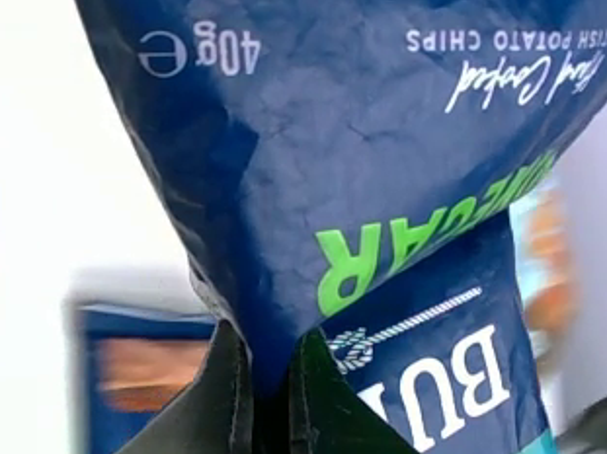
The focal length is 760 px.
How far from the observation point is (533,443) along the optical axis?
17.2 centimetres

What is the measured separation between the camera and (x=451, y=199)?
0.12 metres

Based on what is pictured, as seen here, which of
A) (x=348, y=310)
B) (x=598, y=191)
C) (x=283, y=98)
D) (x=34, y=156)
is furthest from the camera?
(x=598, y=191)

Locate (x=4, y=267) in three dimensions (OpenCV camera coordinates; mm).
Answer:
(-123, 17, 311)

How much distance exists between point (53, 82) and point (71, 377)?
0.13 meters

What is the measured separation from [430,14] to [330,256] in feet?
0.12

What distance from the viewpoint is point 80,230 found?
0.34 metres

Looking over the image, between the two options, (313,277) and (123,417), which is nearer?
(313,277)

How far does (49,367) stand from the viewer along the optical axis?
32.2 centimetres

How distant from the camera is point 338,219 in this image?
11.1 cm

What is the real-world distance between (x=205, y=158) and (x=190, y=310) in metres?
0.30

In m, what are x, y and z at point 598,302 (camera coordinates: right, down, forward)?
(0.307, 0.080, 0.796)

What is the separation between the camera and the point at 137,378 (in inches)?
13.27

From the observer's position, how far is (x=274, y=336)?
0.11 m

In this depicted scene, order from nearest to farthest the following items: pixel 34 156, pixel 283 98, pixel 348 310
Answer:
pixel 283 98, pixel 348 310, pixel 34 156

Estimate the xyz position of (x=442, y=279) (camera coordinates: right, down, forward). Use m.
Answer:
(0.028, 0.011, 0.155)

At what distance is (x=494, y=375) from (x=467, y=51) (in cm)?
8.0

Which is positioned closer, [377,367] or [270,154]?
[270,154]

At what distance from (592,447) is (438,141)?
0.21 metres

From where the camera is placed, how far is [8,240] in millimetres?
314

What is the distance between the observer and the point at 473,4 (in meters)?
0.11

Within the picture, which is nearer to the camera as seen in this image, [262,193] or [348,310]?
[262,193]

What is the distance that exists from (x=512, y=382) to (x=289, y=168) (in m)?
0.09
